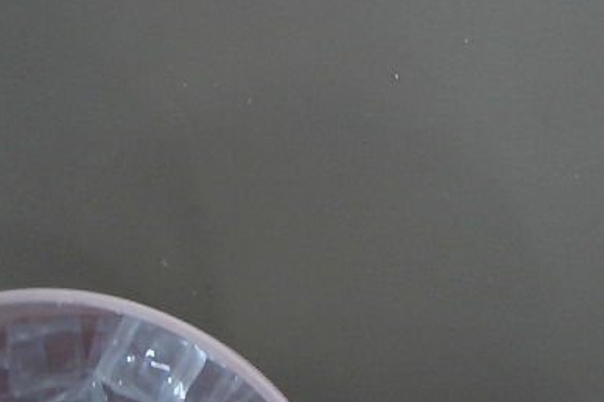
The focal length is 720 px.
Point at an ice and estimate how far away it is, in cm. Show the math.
Location: (44, 349)
Endpoints: (43, 322), (47, 392)
Apparent size = sqrt((47 - 43)^2 + (392 - 322)^2) = 70 px
True size ≈ 2.5 cm
Distance from the camera = focal length * true size / apparent size = 720 * 2.5 / 70 = 25.7 cm
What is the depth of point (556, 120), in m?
0.299
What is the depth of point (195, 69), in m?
0.318
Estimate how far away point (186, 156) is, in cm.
31.4
